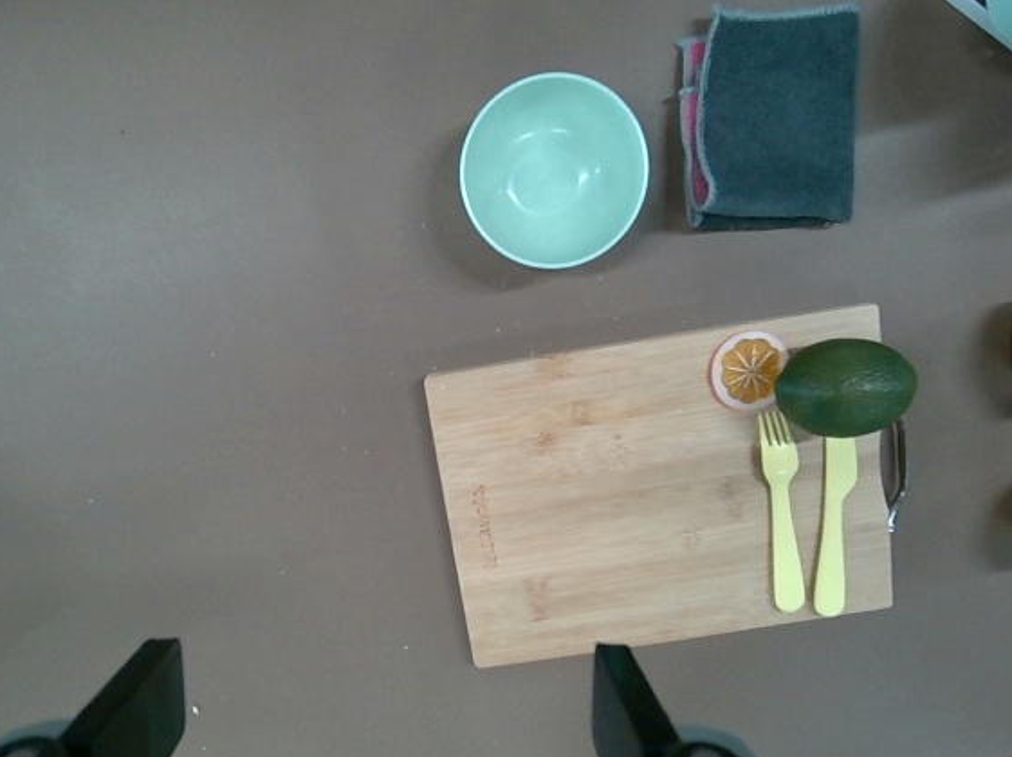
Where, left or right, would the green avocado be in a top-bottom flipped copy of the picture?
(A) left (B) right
B

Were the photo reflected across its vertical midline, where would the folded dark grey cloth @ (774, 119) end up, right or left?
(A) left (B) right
A

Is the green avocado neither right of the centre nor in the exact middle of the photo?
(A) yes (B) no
B

